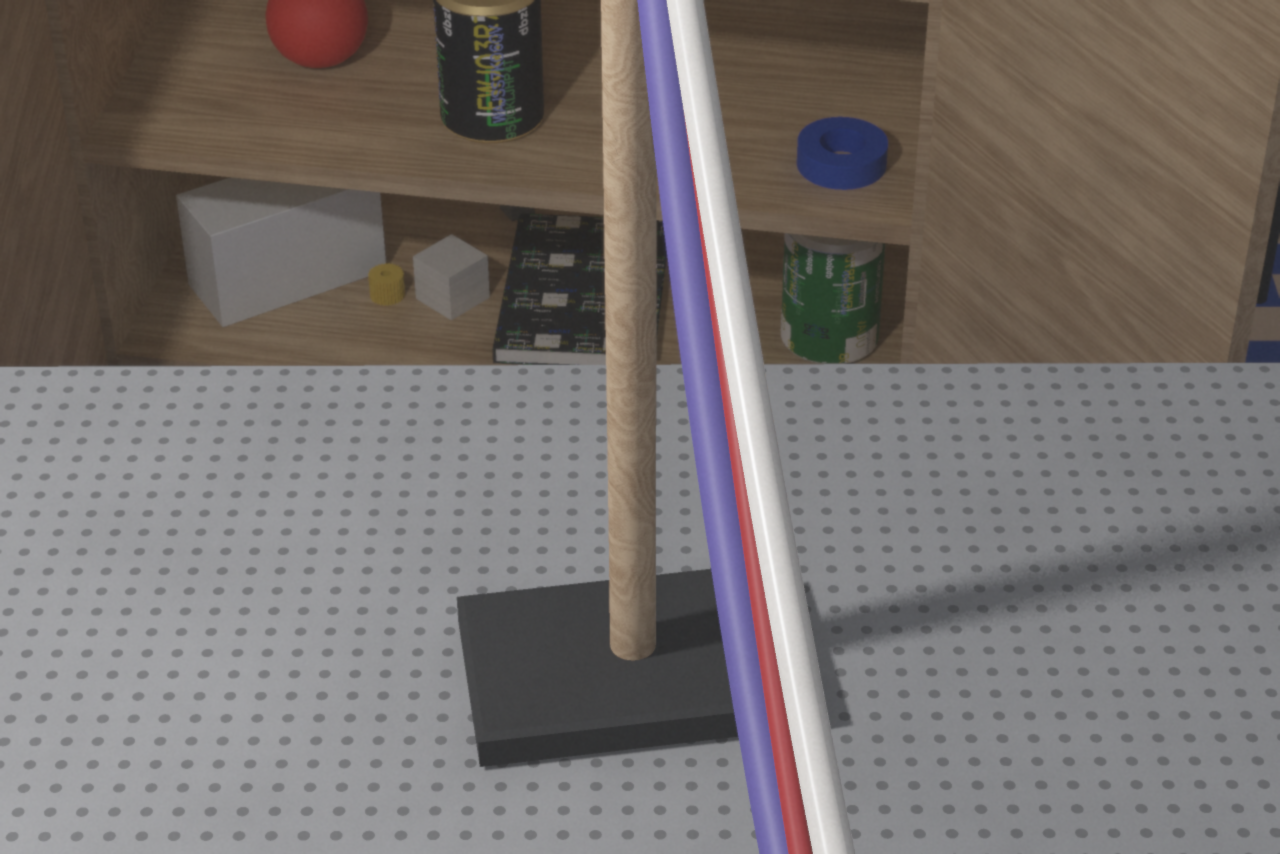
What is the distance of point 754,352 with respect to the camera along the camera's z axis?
53.8 cm

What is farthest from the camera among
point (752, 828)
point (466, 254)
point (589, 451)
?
point (466, 254)

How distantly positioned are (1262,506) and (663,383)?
0.218 meters

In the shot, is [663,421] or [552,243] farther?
[552,243]

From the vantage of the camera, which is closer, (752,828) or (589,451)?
(752,828)

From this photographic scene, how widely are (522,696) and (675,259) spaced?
24.1 centimetres

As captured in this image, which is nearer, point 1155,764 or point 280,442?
point 1155,764

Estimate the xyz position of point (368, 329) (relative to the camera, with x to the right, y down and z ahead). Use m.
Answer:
(-0.206, -0.074, 1.948)

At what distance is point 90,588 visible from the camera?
0.857 metres

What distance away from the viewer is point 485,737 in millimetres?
785

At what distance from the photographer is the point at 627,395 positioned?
741 millimetres

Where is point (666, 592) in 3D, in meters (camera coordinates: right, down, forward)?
(0.009, 0.054, 0.833)

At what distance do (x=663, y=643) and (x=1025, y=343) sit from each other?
2.890 feet

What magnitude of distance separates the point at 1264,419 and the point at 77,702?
0.428 meters

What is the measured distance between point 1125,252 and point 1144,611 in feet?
2.305

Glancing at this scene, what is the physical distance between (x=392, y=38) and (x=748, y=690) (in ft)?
4.628

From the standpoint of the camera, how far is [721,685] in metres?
0.801

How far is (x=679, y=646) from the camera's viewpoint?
81.4 centimetres

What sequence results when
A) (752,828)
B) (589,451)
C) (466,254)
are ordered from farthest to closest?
(466,254)
(589,451)
(752,828)

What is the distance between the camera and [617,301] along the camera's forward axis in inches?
28.36

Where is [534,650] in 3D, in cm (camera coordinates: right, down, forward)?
(-3.3, 7.1, 81.3)

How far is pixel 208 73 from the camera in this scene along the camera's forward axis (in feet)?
6.160

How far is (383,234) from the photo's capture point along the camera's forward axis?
2.044m
